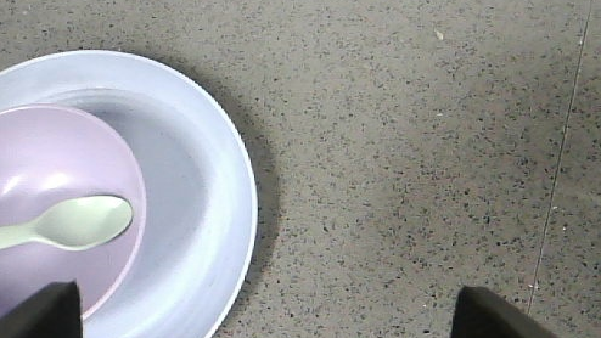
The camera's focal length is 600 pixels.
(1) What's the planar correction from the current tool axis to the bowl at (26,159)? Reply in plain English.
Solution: Shift 15.4 centimetres to the left and 5.7 centimetres down.
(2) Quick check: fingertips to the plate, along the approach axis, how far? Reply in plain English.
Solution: 20.0 centimetres along the approach axis.
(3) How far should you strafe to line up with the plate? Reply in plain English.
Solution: Looks like 5.4 centimetres to the left.
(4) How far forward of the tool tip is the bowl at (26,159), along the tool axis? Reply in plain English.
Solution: The bowl at (26,159): 26.2 centimetres.
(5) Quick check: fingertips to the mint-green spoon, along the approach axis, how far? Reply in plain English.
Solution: It's 22.9 centimetres.
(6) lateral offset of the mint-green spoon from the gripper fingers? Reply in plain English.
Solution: Roughly 11.2 centimetres to the left.
